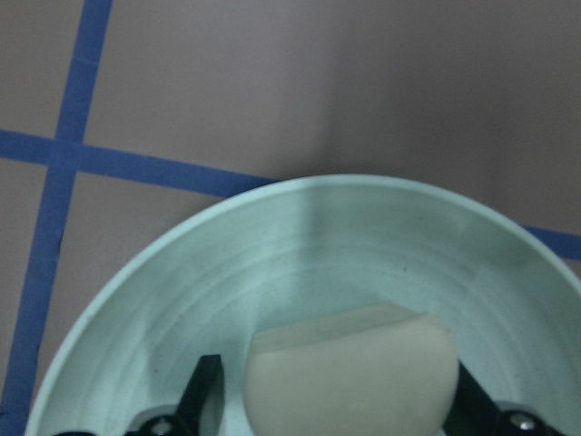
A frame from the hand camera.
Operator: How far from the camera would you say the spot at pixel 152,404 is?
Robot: 14.1 centimetres
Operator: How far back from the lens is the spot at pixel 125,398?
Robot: 13.8 centimetres
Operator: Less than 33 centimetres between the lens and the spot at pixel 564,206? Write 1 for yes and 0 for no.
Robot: 1
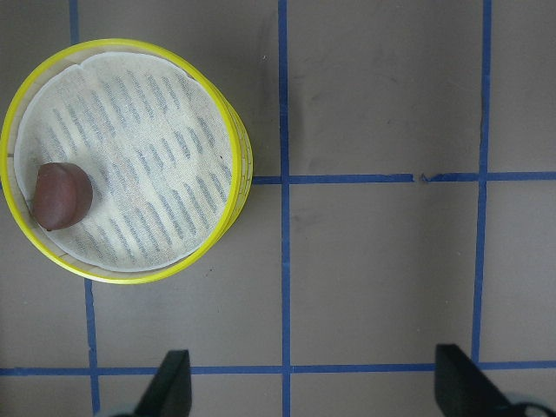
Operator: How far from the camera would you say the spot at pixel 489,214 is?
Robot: 48.6 centimetres
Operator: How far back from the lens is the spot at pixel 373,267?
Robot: 49.4 centimetres
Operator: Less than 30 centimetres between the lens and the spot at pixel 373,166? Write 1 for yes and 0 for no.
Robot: 0
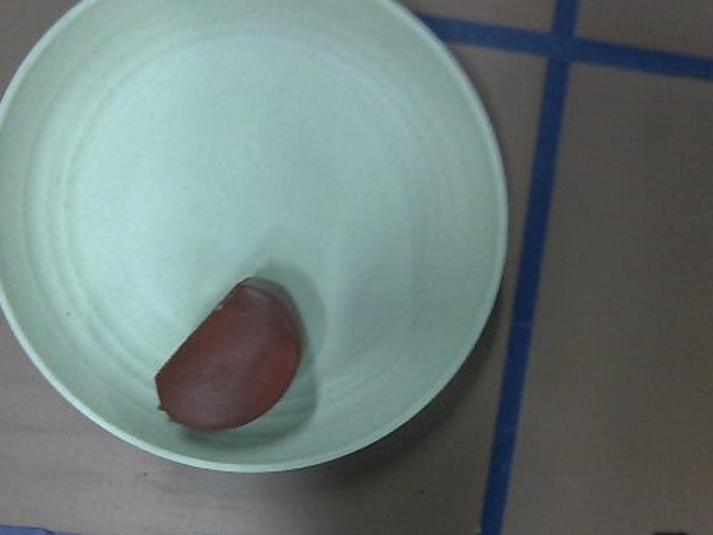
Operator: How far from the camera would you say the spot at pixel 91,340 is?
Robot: 29.1 centimetres
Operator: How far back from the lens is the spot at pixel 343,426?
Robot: 28.8 centimetres
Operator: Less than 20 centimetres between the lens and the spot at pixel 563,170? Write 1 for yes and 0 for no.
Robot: 0
